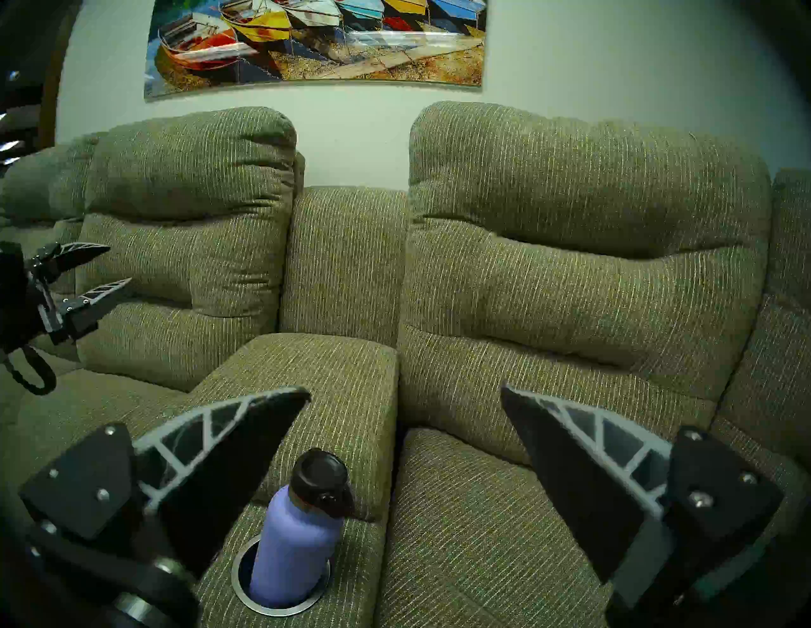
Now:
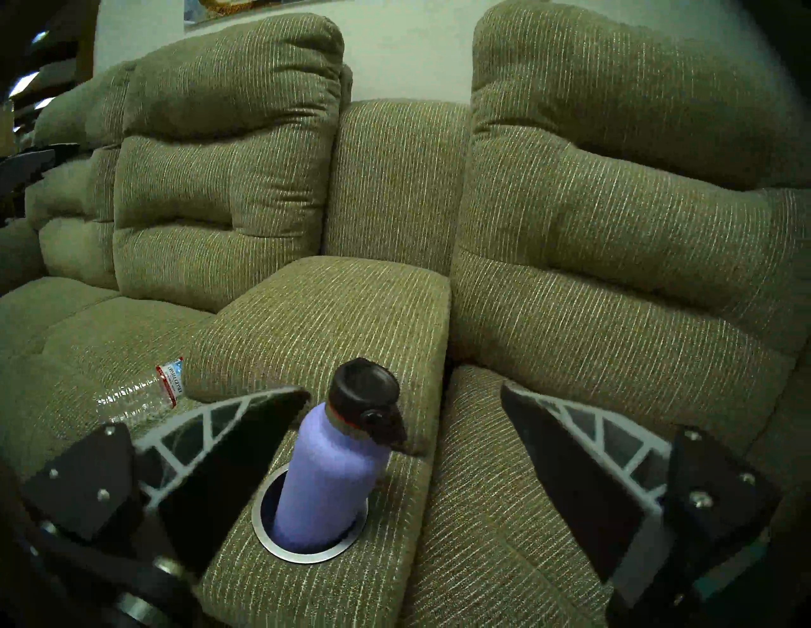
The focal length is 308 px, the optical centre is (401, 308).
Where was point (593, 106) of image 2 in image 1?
[509, 202]
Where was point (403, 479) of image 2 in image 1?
[358, 542]
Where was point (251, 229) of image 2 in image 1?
[210, 310]
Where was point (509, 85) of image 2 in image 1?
[438, 185]
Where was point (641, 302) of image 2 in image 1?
[559, 364]
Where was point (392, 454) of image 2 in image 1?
[348, 522]
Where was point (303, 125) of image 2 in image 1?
[260, 215]
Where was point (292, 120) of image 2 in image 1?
[250, 210]
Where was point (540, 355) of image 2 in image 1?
[478, 416]
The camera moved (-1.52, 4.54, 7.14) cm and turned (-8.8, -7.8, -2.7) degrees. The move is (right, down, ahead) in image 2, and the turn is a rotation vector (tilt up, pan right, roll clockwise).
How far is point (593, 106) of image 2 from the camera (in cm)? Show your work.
In image 1: (509, 202)
Lens distortion: too large to triangulate
Depth by eye ≈ 40.8 cm
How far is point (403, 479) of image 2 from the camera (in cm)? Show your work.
In image 1: (358, 542)
Lens distortion: too large to triangulate
Depth by eye ≈ 30.4 cm
